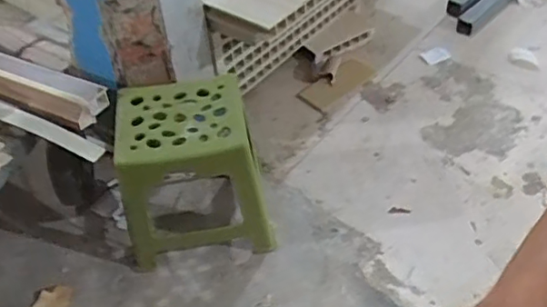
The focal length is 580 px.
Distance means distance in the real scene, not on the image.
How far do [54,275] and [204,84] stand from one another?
561mm

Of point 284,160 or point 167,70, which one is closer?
point 167,70

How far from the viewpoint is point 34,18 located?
220.7 centimetres

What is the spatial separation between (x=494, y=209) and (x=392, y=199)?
234 mm

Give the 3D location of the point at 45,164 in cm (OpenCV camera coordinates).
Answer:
(-49.4, 2.5, 126.0)

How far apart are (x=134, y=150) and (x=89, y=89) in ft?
0.796

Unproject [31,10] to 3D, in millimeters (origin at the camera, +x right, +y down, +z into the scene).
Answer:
(-936, -553, 2242)

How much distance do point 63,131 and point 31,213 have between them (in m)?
0.381

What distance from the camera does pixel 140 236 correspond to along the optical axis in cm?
130.2

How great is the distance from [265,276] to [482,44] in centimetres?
100.8

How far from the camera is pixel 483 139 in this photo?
1513 mm

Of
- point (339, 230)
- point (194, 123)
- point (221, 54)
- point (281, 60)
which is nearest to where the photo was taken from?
point (194, 123)

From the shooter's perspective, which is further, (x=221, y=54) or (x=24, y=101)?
(x=221, y=54)

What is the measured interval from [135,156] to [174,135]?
0.089m

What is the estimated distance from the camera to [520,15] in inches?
72.94

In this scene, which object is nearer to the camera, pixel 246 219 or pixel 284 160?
pixel 246 219

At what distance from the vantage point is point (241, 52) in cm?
152.2

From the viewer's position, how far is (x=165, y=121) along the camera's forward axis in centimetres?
119.0

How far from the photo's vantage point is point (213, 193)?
1452 millimetres

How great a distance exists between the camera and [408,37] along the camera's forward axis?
1.819 m

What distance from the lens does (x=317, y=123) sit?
159.1 centimetres

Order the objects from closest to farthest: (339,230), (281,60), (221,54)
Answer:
(339,230)
(221,54)
(281,60)

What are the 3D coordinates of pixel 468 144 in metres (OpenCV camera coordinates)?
(0.505, -0.022, 1.501)
